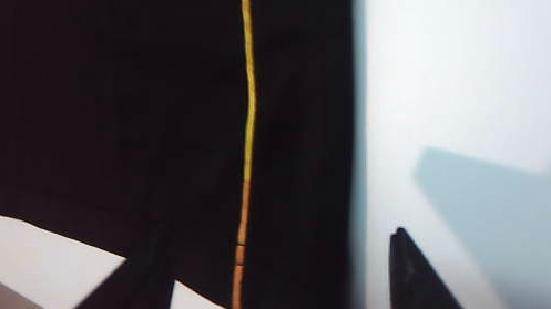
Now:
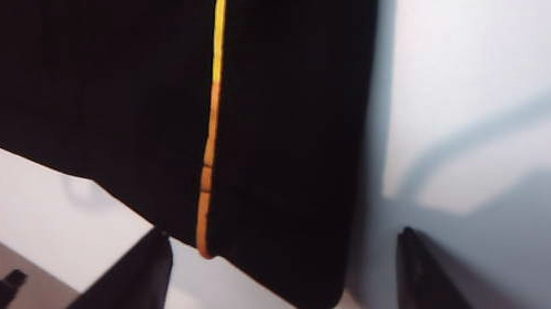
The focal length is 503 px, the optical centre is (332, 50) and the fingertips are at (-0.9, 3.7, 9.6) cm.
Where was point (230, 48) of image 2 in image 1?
[256, 157]
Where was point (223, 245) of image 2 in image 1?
[253, 305]
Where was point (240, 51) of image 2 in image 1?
[263, 159]
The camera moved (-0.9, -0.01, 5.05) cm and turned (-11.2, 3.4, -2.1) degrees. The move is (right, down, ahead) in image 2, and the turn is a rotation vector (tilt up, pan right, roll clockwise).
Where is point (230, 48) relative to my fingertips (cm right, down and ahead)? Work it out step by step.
Match in image 1: (256, 157)
Lens distortion: small
With the camera's turn undone = (256, 157) rotated by (11.2, -3.4, 2.1) degrees = (225, 54)
Parallax in y = 54 − 48 = 6 px, too small to triangulate
Estimated depth ≈ 11.8 cm
Right of the camera = (x − centre x) × depth / focal length = (230 − 332) × 11.8 / 503 = -2.4 cm
Down from the camera = (y − centre y) × depth / focal length = (48 − 50) × 11.8 / 503 = 0.0 cm
From the fingertips = (right, down, depth) − fingertips = (-2.4, 0.0, 11.8) − (-0.9, 3.7, 9.6) = (-1.5, -3.7, 2.2) cm
Would closing now pinch that exact spot? no
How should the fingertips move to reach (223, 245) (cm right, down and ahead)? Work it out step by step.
Match in image 1: (253, 305)
Lens distortion: small
With the camera's turn undone = (253, 305) rotated by (11.2, -3.4, 2.1) degrees = (222, 190)
Parallax in y = 190 − 245 = -55 px
Pixels from centre = 190 − 50 = 140 px
Depth = (focal length × move down − pixels from centre × move ahead) / parallax = (503 × (-0.01) − 140 × 5.05) / (-55) = (-5.03 − 707) / (-55) = -712.03 / (-55) = 12.9 cm
Right of the camera = (x − centre x) × depth / focal length = (223 − 332) × 12.9 / 503 = -2.8 cm
Down from the camera = (y − centre y) × depth / focal length = (245 − 50) × 12.9 / 503 = 5.0 cm
From the fingertips = (right, down, depth) − fingertips = (-2.8, 5.0, 12.9) − (-0.9, 3.7, 9.6) = (-1.9, 1.3, 3.3) cm
Would closing now pinch that exact spot? no
